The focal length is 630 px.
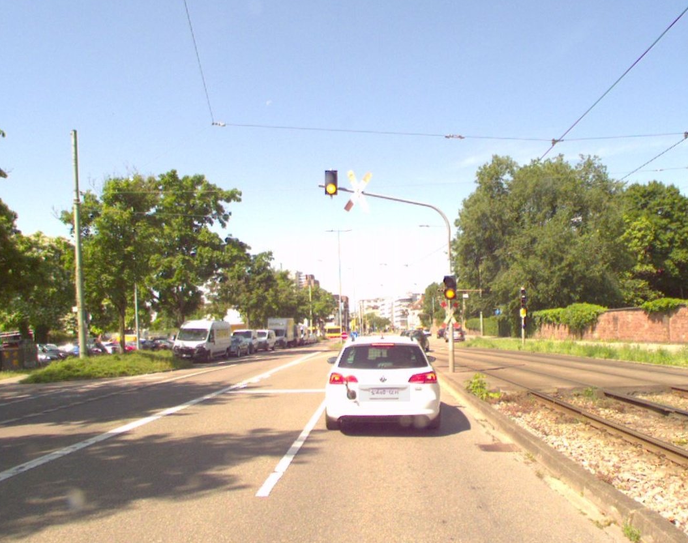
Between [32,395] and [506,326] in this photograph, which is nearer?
[32,395]

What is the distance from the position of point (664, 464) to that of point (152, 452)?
6.17 meters

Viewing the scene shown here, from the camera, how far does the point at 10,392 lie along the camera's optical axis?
21.0 m

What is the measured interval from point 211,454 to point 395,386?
273 cm

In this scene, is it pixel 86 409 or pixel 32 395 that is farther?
pixel 32 395

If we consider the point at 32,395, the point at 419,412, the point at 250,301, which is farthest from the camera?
the point at 250,301

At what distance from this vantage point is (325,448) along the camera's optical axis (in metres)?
8.16

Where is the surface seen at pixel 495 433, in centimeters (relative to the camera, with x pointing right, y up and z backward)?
(231, -242, -929)

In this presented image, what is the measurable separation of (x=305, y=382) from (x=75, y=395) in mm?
6540

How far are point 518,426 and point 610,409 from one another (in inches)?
136

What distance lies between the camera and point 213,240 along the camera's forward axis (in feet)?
129

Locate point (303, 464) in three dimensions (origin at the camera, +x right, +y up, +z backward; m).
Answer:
(-0.46, -2.23, -7.21)

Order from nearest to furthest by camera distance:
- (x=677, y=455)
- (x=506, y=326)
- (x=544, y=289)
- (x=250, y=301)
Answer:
1. (x=677, y=455)
2. (x=544, y=289)
3. (x=250, y=301)
4. (x=506, y=326)

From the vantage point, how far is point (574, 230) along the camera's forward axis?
57.3 metres

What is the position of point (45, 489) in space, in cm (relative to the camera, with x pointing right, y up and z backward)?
(-294, -215, -619)

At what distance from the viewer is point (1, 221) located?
1153 inches

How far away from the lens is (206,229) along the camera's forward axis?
43428mm

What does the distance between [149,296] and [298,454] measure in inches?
1224

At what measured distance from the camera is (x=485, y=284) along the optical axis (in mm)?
64781

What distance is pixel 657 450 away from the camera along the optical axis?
7219mm

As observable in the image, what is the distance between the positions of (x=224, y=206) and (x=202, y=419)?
113 feet

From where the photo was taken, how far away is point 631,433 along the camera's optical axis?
798 centimetres

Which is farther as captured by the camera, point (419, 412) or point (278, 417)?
point (278, 417)
